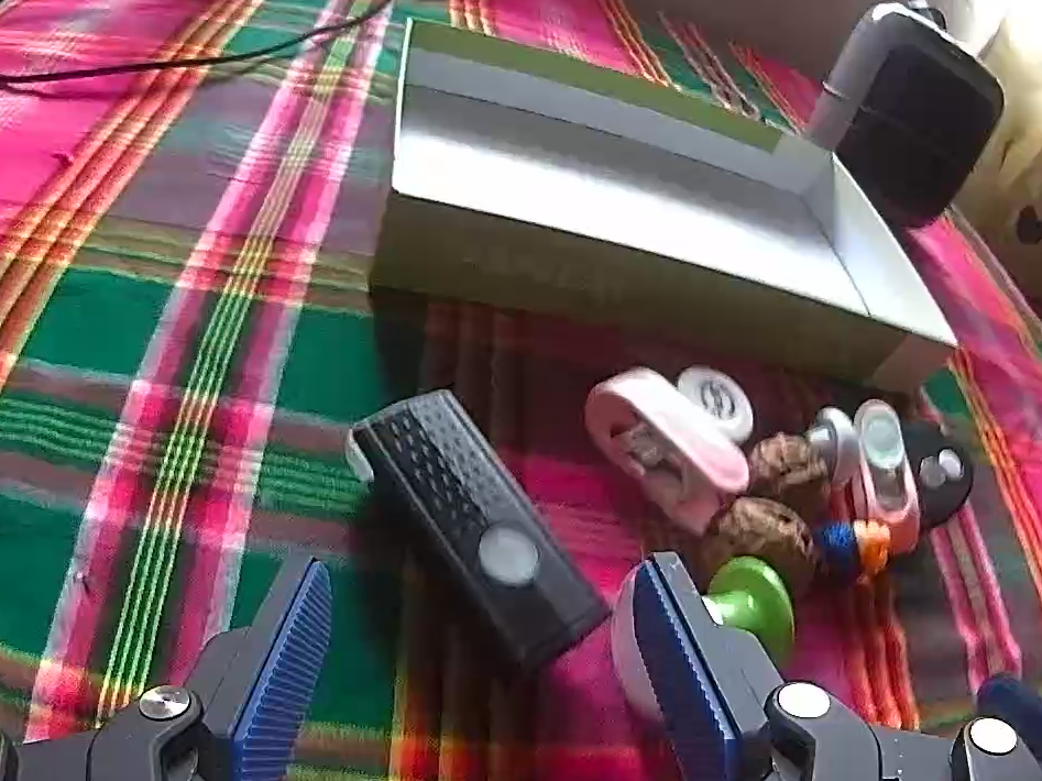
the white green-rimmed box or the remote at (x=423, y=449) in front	remote
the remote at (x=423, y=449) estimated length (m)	0.065
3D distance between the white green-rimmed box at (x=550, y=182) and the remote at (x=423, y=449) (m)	0.164
